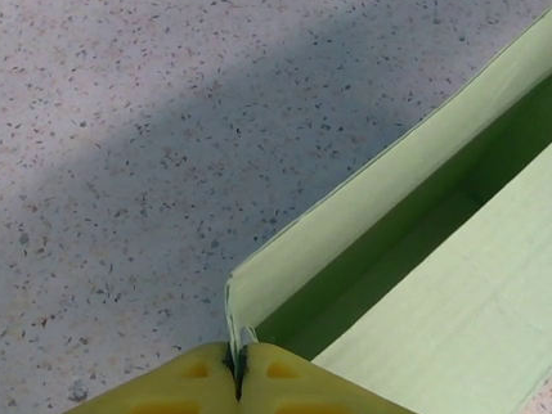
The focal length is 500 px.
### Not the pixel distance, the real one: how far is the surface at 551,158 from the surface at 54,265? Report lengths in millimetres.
roughly 190 millimetres

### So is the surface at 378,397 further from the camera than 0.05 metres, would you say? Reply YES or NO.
YES

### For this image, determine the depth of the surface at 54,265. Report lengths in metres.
Roughly 0.214 metres.

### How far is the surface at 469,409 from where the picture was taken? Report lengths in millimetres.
About 115 millimetres.

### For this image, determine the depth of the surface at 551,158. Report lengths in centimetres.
I'd say 13.5 centimetres.

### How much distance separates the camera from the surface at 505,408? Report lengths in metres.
That's 0.118 metres.

